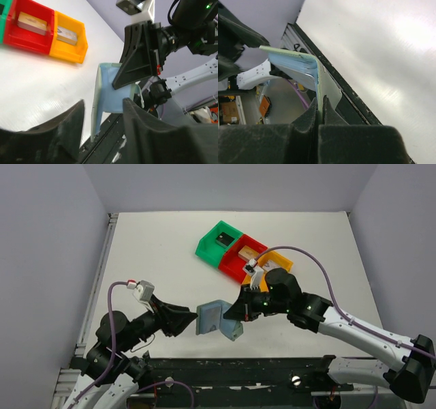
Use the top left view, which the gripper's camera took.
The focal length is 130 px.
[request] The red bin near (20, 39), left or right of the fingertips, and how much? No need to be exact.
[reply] For the red bin near (20, 39): 25 centimetres to the left.
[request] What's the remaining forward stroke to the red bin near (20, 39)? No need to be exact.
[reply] Approx. 26 centimetres.
